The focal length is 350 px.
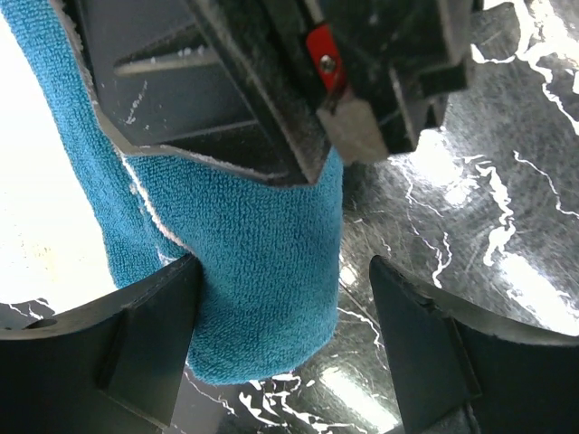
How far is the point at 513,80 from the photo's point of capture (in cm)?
14.1

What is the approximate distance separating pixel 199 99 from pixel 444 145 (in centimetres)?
12.2

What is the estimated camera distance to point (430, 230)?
17.0 centimetres

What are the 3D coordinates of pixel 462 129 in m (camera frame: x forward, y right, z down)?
(0.150, 0.074, -0.039)

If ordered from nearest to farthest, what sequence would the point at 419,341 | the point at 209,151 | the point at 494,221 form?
the point at 209,151 → the point at 419,341 → the point at 494,221

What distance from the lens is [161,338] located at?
103 millimetres

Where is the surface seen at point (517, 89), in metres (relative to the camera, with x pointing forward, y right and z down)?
(0.142, 0.092, -0.053)

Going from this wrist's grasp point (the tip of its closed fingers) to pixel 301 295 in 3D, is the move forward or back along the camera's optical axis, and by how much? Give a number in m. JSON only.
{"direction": "back", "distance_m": 0.018}

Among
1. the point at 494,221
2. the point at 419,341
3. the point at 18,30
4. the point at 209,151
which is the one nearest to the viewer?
the point at 209,151

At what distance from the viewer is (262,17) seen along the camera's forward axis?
4.4 cm

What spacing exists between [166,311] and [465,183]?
13.6 cm

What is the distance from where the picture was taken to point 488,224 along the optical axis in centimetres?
16.7

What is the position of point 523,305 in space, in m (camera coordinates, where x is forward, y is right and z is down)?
(0.183, 0.122, 0.045)

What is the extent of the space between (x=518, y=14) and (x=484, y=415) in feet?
0.462

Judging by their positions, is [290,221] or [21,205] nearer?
[290,221]

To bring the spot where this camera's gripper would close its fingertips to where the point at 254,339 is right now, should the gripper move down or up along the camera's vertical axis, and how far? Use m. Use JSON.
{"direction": "down", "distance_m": 0.026}

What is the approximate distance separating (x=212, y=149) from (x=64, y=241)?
0.512ft

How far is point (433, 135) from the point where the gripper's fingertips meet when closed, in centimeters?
8.5

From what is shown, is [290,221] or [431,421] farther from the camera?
[290,221]

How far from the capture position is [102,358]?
0.071 metres

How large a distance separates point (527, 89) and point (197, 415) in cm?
26.1

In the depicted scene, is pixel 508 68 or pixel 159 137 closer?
pixel 159 137

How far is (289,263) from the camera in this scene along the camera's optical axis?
0.124m

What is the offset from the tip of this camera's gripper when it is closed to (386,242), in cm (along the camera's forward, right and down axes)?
(2.5, 4.9, -0.8)

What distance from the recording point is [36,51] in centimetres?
11.8

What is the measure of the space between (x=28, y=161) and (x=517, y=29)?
0.221 m

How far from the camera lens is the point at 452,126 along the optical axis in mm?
150
